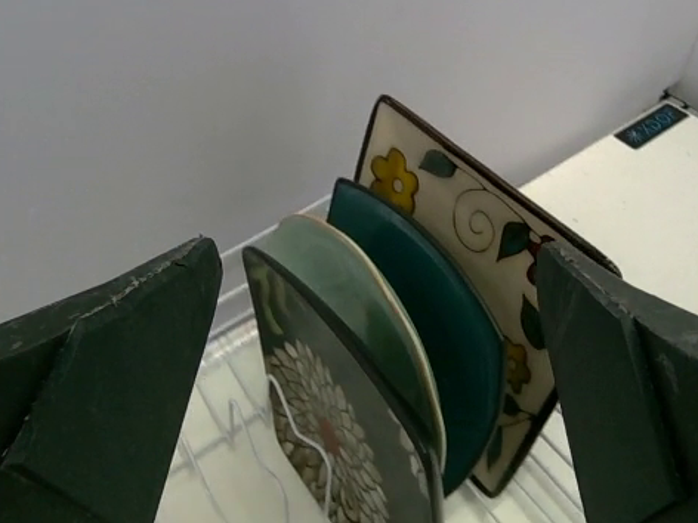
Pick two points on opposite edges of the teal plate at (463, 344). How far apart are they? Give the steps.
Real size ~ 15.5 cm
Opposite edges: (381, 199), (486, 445)
Size in pixels = sqrt((486 - 381)**2 + (445 - 199)**2) = 267 px
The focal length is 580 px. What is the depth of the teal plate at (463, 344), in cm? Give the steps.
Depth = focal length * real size / size in pixels = 580 * 15.5 / 267 = 33.7 cm
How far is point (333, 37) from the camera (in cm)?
39.6
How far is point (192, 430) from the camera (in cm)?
44.6
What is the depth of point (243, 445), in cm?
43.9
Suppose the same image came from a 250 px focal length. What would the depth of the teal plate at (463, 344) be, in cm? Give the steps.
Depth = focal length * real size / size in pixels = 250 * 15.5 / 267 = 14.5 cm
